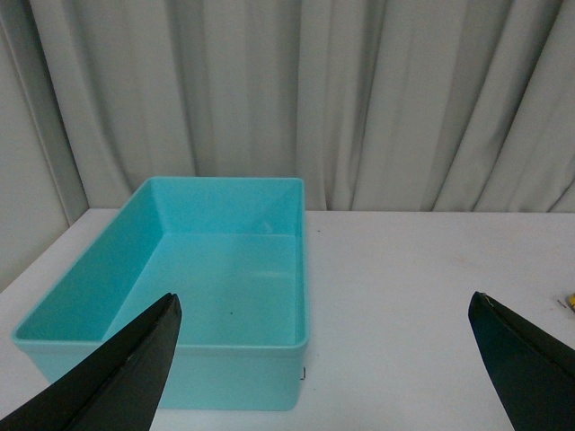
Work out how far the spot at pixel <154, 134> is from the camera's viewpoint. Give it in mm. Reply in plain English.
It's roughly 567 mm from the lens.
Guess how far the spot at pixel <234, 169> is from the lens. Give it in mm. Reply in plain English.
Looks like 608 mm.
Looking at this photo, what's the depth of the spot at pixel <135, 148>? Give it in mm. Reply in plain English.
Roughly 595 mm.
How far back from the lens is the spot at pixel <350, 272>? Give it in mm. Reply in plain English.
The depth is 518 mm.
